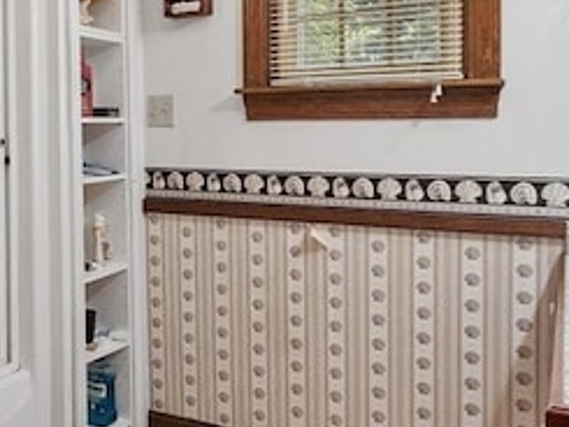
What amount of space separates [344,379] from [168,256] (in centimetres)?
84

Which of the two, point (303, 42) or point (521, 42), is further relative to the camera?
point (303, 42)

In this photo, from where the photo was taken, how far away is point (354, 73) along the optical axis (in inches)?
81.5

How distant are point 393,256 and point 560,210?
1.80 feet

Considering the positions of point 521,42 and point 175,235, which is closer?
point 521,42

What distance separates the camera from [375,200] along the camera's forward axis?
2100mm

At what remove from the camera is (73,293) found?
2.19 metres

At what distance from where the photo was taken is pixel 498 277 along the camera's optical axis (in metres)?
1.93

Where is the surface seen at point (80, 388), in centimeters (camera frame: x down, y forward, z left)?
(60, 226, 72)

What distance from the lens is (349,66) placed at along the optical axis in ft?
6.81

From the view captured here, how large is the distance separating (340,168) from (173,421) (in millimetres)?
1255

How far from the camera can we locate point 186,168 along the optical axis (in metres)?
2.43

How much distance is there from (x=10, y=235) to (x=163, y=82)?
81 cm

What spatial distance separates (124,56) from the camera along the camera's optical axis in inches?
92.1

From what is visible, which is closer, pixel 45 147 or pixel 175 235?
pixel 45 147

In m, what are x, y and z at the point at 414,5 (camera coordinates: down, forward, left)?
(-0.70, 1.96, -0.44)

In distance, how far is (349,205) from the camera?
2.14 metres

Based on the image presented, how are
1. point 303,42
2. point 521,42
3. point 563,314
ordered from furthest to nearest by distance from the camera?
point 303,42
point 521,42
point 563,314

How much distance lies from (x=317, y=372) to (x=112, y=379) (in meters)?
0.84

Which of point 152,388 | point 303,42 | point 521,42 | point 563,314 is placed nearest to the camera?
point 563,314

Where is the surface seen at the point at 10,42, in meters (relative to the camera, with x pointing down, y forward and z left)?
(-0.57, 1.98, 0.91)

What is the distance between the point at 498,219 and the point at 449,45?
1.90 feet

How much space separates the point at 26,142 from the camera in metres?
2.03
